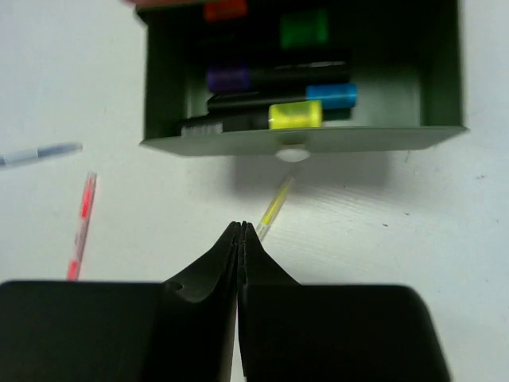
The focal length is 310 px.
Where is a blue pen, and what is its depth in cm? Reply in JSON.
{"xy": [27, 155], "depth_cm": 37.5}
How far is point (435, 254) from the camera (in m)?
0.278
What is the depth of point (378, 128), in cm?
16.7
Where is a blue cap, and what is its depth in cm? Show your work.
Location: (338, 95)
Edges: (306, 98), (356, 95)
Apparent span = sqrt((356 - 306)^2 + (98 - 95)^2) = 50 px
Physical span ≈ 3.2 cm
Depth = focal length * physical span / apparent span = 310 * 3.2 / 50 = 19.8 cm
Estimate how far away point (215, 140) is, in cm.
19.2
